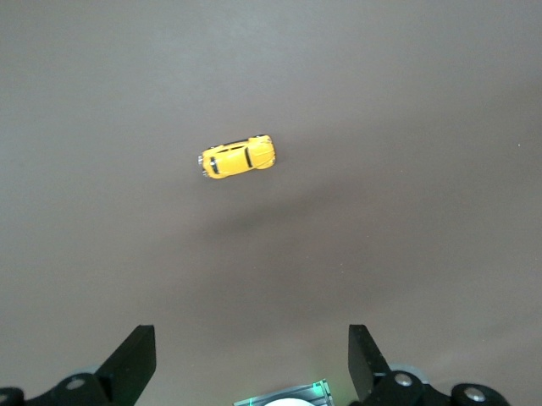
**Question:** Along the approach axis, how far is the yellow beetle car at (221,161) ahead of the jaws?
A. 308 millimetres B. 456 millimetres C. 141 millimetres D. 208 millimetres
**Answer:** A

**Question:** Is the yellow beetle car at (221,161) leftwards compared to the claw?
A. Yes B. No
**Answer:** A

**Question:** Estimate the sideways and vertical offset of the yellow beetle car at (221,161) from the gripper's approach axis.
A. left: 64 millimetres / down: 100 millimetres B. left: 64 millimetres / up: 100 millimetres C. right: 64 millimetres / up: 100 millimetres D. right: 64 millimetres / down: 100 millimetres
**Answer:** B

